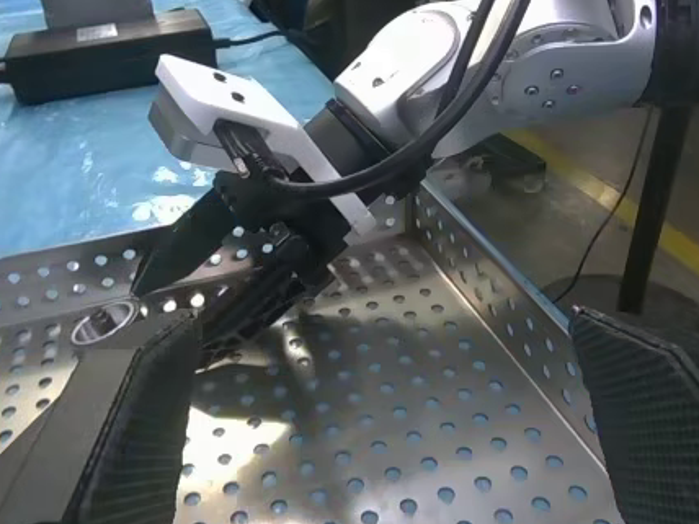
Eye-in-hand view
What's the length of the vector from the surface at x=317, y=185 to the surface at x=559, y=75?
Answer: approx 116mm
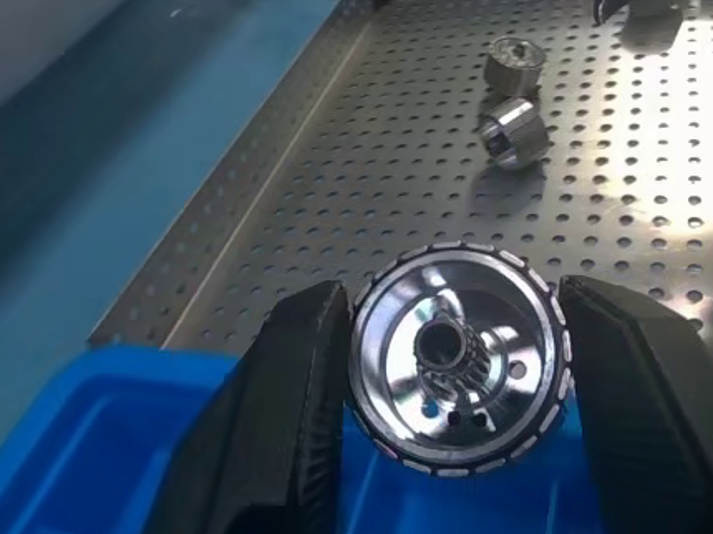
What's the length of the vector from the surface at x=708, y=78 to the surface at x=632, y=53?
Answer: approx 51mm
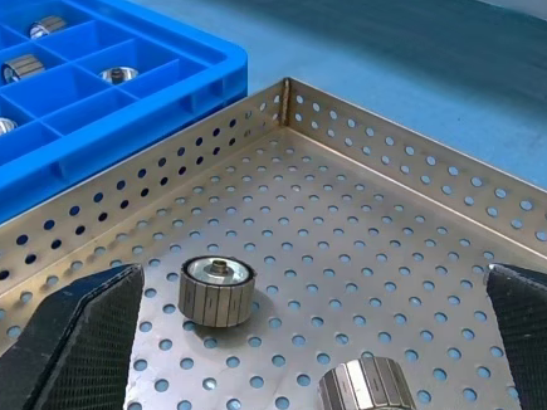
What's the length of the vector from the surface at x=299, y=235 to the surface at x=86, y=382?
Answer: approx 218mm
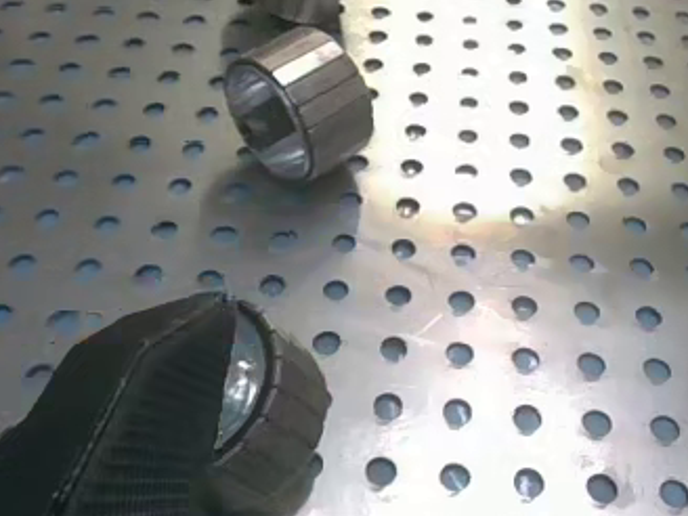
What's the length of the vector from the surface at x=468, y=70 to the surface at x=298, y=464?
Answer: approx 141mm
